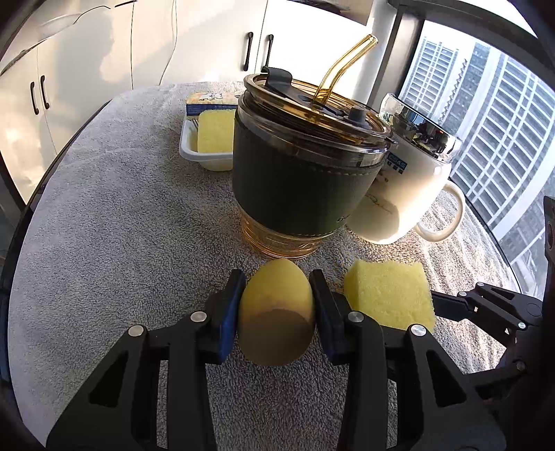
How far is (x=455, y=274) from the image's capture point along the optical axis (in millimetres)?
176

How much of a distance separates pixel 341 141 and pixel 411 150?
0.08m

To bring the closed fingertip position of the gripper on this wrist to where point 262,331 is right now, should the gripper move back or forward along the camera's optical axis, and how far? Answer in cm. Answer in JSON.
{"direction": "back", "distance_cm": 4.5}

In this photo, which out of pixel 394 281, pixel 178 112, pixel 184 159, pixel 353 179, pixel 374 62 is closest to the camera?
pixel 353 179

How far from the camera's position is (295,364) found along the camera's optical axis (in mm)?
109

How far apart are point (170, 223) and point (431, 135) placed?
0.21 meters

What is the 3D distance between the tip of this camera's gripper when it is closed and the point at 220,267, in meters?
0.04

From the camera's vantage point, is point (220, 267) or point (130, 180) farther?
point (130, 180)

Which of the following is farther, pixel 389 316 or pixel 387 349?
pixel 389 316

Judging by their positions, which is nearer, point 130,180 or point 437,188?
point 437,188

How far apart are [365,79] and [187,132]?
2.489 ft

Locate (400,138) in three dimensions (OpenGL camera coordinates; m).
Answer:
(0.087, 0.058, -0.122)

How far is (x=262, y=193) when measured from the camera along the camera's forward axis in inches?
4.20

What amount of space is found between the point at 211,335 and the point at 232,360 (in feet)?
0.17

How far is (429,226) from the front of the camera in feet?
0.72

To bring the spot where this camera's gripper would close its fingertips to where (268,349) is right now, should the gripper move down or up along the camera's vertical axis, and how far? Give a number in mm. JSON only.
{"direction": "down", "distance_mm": 25}

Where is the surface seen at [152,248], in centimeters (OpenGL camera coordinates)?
(-9.3, -2.0, -14.1)

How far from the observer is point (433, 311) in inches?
4.15

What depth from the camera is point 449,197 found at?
0.939 ft

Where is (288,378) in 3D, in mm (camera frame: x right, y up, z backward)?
(8, -93, -102)

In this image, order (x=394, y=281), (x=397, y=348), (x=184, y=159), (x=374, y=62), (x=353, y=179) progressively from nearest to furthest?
(x=397, y=348) → (x=353, y=179) → (x=394, y=281) → (x=184, y=159) → (x=374, y=62)

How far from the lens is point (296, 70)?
0.56m

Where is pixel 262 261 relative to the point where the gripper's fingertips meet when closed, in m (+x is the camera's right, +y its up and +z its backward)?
(-0.009, 0.007, -0.022)

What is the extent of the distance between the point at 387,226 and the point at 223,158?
154 millimetres

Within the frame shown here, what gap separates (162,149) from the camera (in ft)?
0.73

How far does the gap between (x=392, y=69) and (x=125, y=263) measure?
88.7 centimetres

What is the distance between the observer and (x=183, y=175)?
0.20 meters
